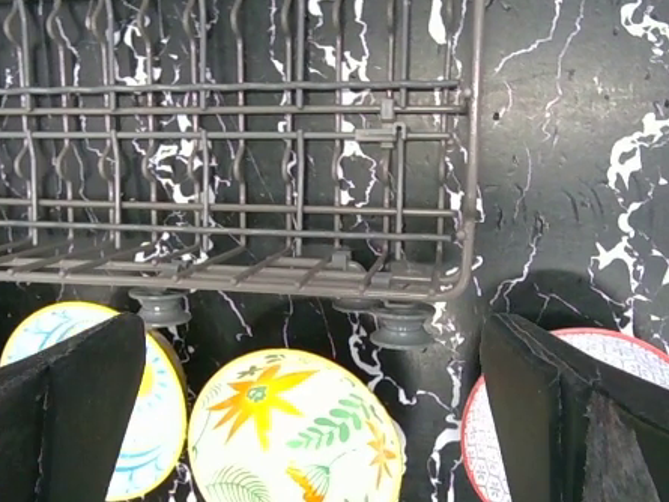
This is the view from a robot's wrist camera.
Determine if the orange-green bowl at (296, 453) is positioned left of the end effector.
yes
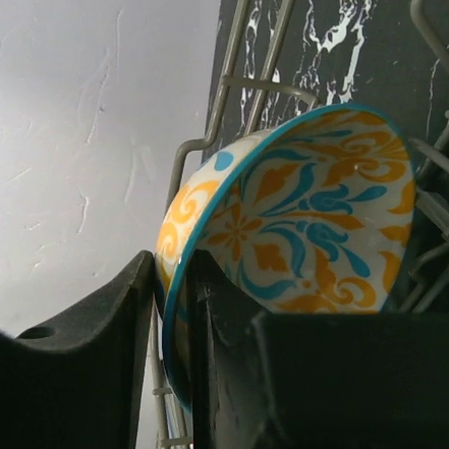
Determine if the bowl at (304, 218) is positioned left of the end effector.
no
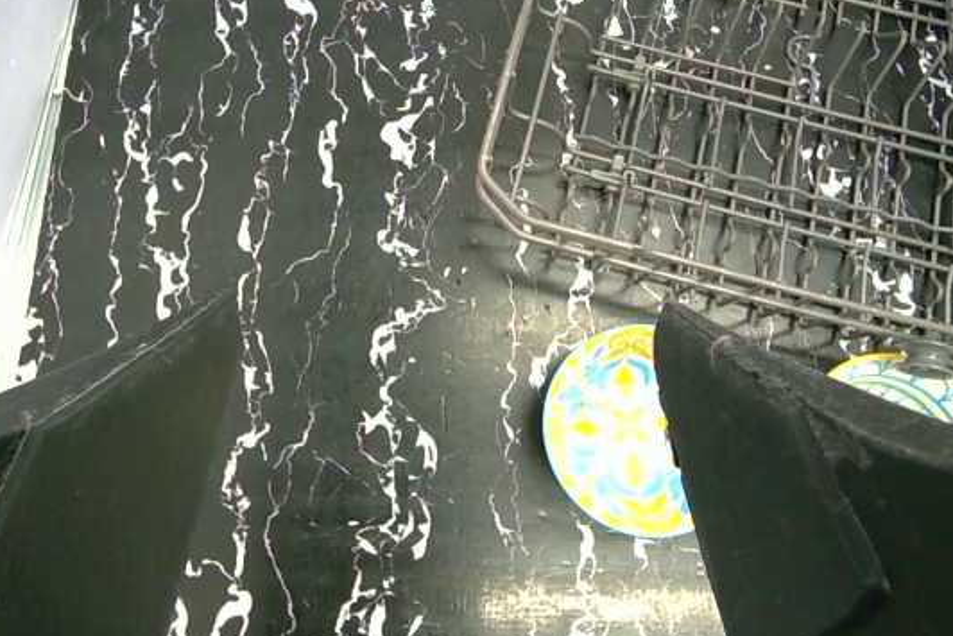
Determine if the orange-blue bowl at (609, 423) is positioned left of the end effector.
no
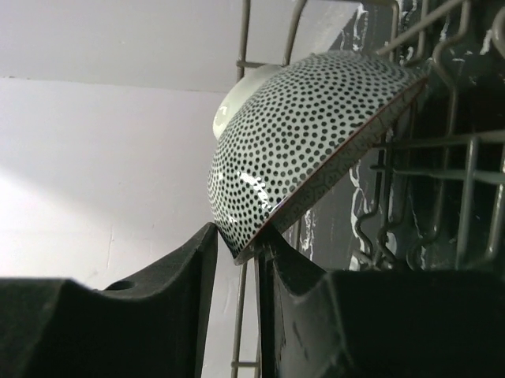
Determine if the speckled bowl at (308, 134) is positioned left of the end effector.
no
